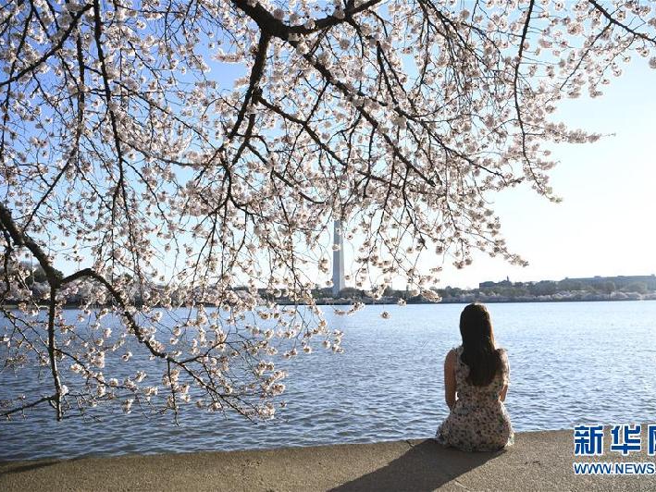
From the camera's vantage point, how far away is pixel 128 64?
20.7ft

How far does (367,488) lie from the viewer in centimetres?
376

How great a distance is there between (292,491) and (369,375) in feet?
41.7

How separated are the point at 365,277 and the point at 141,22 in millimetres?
4084

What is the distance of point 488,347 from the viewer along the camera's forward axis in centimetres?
462

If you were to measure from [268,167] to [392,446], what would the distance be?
2.92 metres

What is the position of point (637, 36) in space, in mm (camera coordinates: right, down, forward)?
(2644, -1788, 4402)

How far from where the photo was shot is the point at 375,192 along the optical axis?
5316mm

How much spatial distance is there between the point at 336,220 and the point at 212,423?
6.16 metres

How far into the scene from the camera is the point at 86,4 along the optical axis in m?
5.14

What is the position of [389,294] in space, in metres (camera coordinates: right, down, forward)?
(0.79, 0.61, 6.56)

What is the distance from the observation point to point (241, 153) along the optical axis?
18.0 ft

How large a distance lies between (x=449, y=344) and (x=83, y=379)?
19.5 m

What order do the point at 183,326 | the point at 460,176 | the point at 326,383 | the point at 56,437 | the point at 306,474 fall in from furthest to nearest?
the point at 326,383, the point at 56,437, the point at 183,326, the point at 460,176, the point at 306,474

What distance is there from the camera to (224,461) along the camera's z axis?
174 inches

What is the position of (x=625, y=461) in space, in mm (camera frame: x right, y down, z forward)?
(2414, 1750, 4181)

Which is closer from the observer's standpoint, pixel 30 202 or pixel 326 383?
pixel 30 202

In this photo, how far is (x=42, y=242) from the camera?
5.82 m

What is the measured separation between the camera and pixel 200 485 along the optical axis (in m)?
3.98

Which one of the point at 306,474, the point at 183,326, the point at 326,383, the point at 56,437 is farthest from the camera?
the point at 326,383

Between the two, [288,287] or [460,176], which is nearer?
[460,176]

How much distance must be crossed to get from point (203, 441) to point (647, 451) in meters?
6.62
